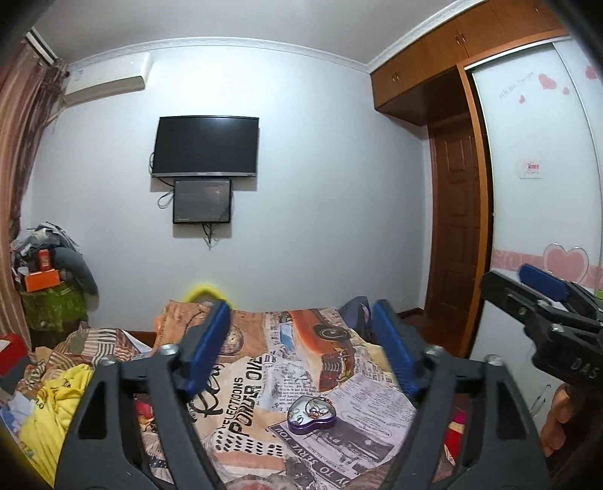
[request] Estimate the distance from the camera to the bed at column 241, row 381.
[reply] around 0.49 m
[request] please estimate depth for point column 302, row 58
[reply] around 1.56 m
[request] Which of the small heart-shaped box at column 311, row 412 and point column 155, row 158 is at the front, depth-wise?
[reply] the small heart-shaped box at column 311, row 412
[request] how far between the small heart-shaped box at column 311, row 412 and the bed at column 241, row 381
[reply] around 0.20 m
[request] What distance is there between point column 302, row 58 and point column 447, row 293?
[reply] around 2.54 m
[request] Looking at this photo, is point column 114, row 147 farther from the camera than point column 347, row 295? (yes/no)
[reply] no
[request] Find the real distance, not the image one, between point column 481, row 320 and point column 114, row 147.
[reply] around 2.67 m
